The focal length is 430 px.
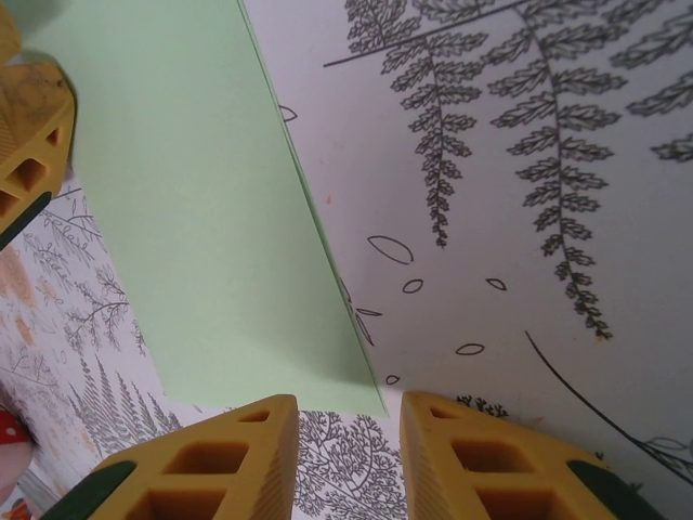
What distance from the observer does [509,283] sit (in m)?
0.069

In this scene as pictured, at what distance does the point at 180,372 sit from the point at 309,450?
0.060m

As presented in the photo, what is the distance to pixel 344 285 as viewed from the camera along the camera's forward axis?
9.1 centimetres

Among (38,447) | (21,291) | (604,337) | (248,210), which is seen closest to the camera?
(604,337)

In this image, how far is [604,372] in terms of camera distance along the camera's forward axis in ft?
0.215

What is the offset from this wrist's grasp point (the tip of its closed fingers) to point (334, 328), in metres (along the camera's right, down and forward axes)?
(-0.004, -0.018, 0.004)

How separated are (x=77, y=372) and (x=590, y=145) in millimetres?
260

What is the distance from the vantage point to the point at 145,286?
0.143 metres

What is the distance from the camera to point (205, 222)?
11.1 cm

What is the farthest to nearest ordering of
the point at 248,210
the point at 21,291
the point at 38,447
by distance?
the point at 38,447
the point at 21,291
the point at 248,210

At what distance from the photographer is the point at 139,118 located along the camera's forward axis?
11.3cm

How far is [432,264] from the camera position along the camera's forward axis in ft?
0.251

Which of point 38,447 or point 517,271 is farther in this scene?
point 38,447

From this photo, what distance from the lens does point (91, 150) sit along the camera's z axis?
0.438 feet

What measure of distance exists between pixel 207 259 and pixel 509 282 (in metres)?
0.080

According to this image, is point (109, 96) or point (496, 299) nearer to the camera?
point (496, 299)

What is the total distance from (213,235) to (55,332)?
173 millimetres

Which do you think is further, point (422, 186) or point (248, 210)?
point (248, 210)

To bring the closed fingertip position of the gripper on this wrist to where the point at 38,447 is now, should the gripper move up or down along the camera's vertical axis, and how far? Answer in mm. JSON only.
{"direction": "down", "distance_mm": 138}

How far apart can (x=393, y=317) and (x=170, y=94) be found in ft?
0.244

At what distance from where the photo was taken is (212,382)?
0.464 ft

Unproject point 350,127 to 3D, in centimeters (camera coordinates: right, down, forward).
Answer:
(0.0, -2.4, 7.6)

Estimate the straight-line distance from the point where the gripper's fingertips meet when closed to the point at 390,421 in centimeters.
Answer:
1.1

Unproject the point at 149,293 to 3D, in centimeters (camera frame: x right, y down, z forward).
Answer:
(-6.7, 1.1, 14.4)

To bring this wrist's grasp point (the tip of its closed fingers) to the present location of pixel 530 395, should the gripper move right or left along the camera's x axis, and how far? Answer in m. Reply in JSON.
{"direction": "right", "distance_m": 0.031}

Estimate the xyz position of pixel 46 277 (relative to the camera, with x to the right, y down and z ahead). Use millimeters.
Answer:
(-146, 9, 205)

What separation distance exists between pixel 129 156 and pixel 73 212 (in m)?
0.056
